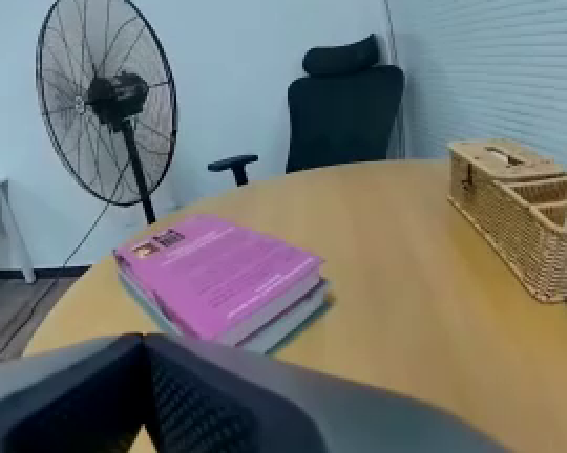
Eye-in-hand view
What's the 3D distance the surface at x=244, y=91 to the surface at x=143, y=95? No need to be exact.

approximately 58 cm

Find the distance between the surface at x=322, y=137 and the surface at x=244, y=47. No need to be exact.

approximately 52 cm

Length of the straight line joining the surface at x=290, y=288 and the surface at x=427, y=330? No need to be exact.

approximately 15 cm

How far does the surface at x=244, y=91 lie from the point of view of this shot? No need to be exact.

approximately 137 cm

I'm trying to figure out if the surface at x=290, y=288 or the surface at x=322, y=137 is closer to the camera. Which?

the surface at x=290, y=288

